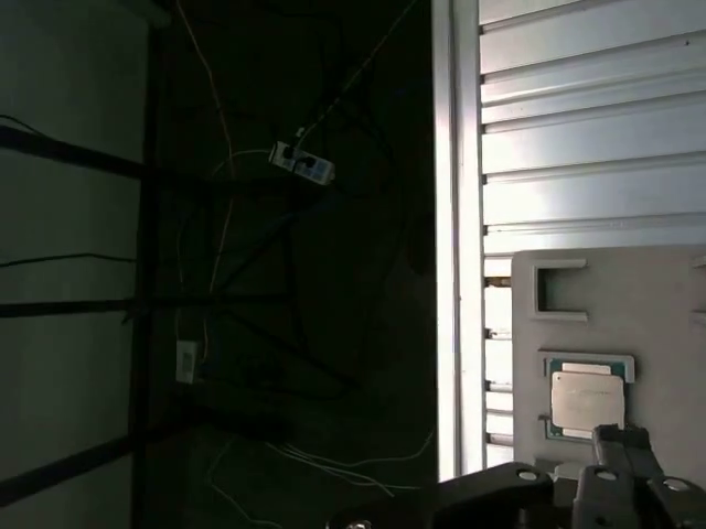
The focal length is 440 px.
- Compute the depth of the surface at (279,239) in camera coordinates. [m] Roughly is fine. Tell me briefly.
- Looking through the camera, the surface at (279,239) is about 1.21 m away.
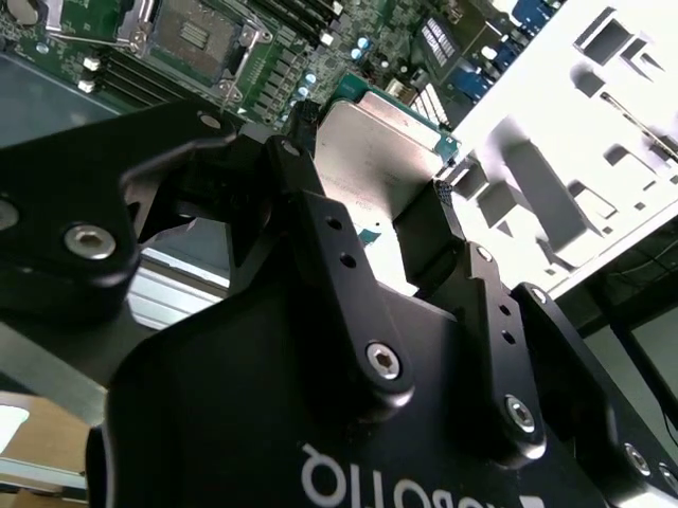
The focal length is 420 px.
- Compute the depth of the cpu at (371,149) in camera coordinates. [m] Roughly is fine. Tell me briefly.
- Looking through the camera, the cpu at (371,149) is about 0.15 m away.
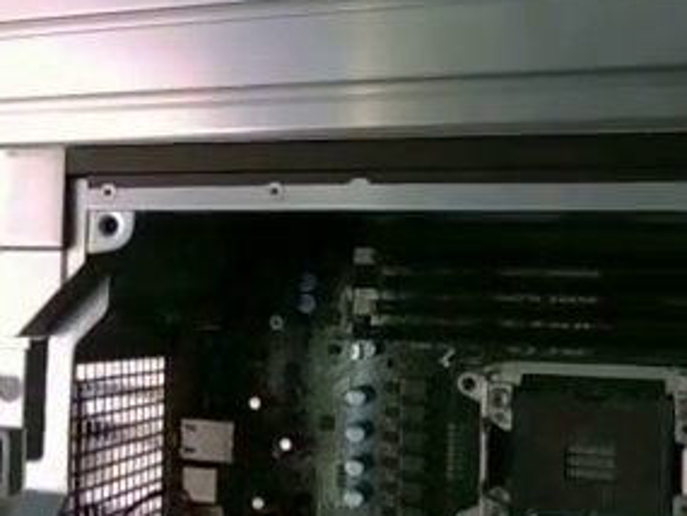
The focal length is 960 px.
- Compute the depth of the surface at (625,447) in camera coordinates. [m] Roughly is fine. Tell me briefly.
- Looking through the camera, the surface at (625,447) is about 0.33 m away.
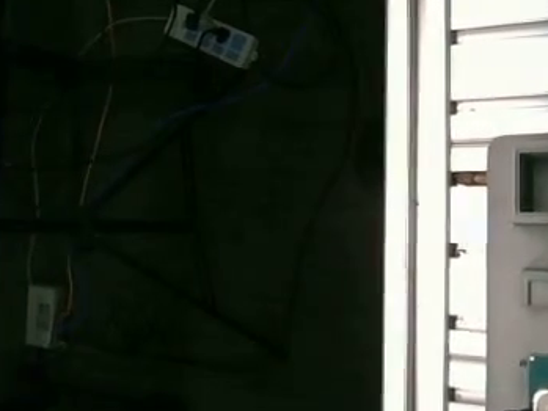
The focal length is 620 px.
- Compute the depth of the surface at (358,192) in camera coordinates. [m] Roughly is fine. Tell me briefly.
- Looking through the camera, the surface at (358,192) is about 1.11 m away.
